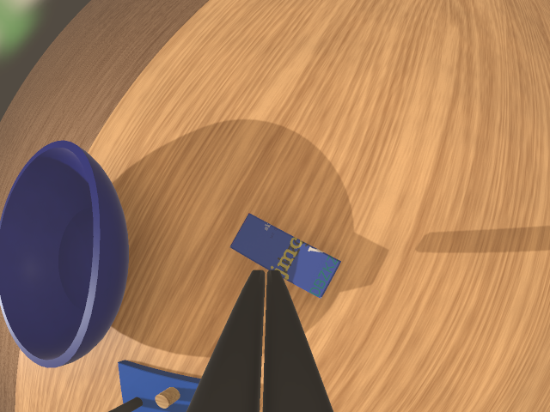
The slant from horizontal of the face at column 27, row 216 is 68 deg.
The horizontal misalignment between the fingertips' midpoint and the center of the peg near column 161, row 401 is 0.098 m.
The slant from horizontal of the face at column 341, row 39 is 0 deg.
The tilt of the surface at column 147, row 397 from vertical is 90 deg.
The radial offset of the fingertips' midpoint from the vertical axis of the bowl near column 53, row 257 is 0.140 m.
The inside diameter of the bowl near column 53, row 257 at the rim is 0.129 m.
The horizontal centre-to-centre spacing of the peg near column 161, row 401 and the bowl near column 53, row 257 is 0.110 m.
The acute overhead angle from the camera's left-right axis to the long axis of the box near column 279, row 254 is 29 deg.
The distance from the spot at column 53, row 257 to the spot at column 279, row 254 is 0.183 m.
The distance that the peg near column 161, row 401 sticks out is 0.013 m.
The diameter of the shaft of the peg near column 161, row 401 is 0.009 m.
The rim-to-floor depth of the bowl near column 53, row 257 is 0.048 m.
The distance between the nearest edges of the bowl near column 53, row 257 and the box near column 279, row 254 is 0.055 m.
